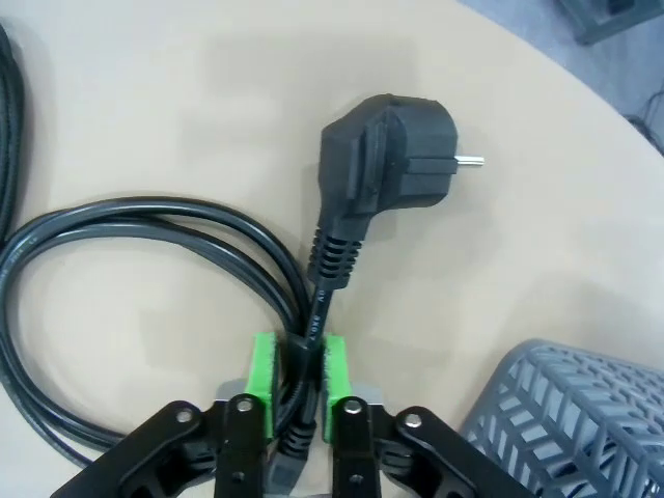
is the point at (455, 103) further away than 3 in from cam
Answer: yes
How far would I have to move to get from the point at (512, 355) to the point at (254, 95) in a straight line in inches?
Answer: about 6.3 in
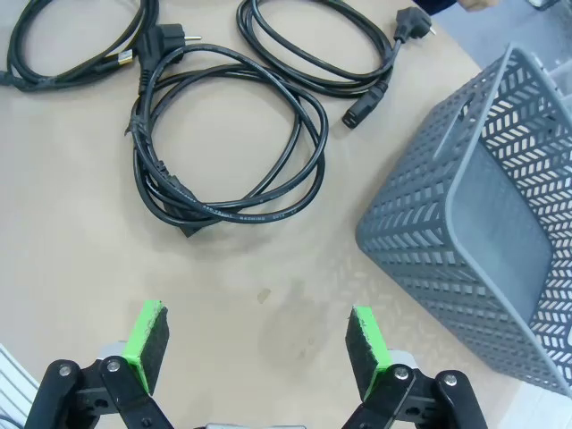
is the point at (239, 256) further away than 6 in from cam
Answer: yes
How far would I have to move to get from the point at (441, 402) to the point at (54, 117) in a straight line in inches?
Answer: about 12.5 in
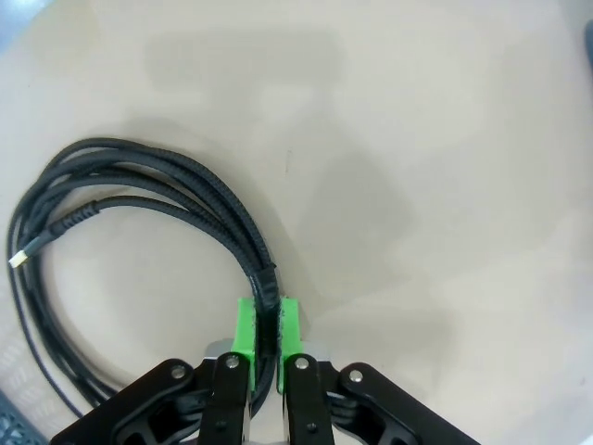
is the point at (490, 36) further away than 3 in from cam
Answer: yes
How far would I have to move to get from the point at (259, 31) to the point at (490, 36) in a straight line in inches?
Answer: about 4.1 in
